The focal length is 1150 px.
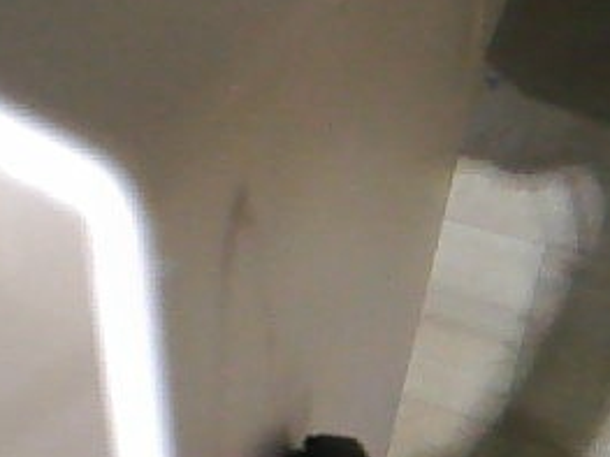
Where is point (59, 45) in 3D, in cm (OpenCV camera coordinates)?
(-1.8, -1.3, 8.3)

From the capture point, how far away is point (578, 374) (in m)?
0.70

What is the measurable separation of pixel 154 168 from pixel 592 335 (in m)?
0.65

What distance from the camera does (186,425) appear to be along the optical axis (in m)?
0.08

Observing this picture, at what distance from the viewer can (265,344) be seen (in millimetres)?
112

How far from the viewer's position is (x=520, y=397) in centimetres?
72.5

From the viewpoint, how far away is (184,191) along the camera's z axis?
0.261 ft

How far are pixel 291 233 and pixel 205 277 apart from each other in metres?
0.04

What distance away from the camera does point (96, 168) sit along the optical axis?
7.1 centimetres

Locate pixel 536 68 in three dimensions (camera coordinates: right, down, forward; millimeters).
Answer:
(136, -94, 687)

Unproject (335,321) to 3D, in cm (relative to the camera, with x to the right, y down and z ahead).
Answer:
(0.4, 1.4, 16.8)

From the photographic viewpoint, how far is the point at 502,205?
714mm

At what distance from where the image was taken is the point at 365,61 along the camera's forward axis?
14.3cm

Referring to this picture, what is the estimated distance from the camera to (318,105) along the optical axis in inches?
4.80

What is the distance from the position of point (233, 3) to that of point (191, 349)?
0.04 metres
